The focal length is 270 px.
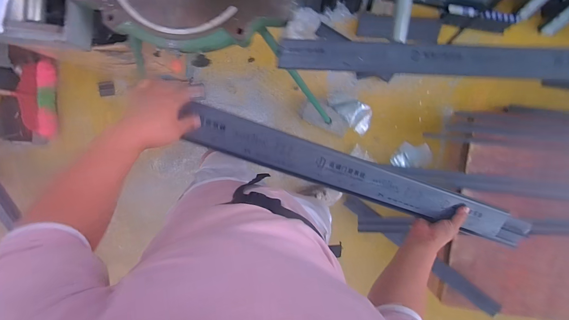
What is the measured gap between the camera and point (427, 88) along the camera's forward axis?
4.467 ft

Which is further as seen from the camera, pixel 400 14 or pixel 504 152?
pixel 504 152

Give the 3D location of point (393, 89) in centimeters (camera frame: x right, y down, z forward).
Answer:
(56.4, -36.4, 141.7)

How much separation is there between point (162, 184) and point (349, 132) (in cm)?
109.7

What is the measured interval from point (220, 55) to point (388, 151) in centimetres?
105.0

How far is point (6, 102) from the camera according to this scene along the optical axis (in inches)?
59.25

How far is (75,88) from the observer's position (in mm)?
1558

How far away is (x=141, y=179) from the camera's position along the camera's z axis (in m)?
1.558

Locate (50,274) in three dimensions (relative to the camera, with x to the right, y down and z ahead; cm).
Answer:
(-20.0, 9.8, 23.3)

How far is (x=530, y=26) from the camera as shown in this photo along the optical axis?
1.327 meters

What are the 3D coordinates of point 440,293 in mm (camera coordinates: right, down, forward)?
(744, 637, 1300)

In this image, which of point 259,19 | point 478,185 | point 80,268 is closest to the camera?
point 80,268

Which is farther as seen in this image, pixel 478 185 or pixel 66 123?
pixel 66 123

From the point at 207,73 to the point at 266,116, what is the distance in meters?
0.396

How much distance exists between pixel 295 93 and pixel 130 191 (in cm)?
107.9

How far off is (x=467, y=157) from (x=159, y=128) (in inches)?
52.74

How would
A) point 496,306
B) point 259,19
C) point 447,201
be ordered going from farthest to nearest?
point 496,306, point 259,19, point 447,201

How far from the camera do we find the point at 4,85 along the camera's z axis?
146.7 cm

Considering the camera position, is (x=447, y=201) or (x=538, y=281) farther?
(x=538, y=281)

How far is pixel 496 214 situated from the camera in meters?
0.634

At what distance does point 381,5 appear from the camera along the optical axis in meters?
1.336

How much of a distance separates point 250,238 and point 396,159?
127.3cm

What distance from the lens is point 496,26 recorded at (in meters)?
1.293
